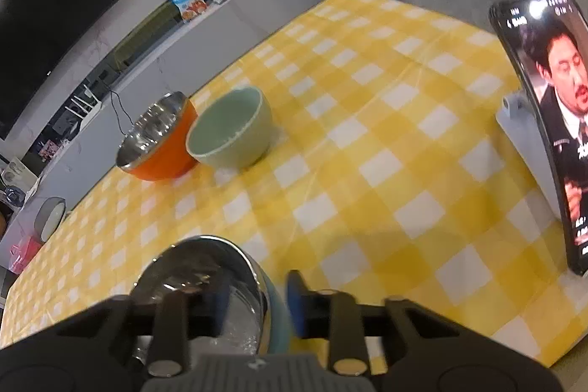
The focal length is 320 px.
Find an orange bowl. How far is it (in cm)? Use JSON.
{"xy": [151, 152], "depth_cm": 33.7}
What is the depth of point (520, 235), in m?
0.145
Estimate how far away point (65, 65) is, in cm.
149.4
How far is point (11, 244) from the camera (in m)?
1.882
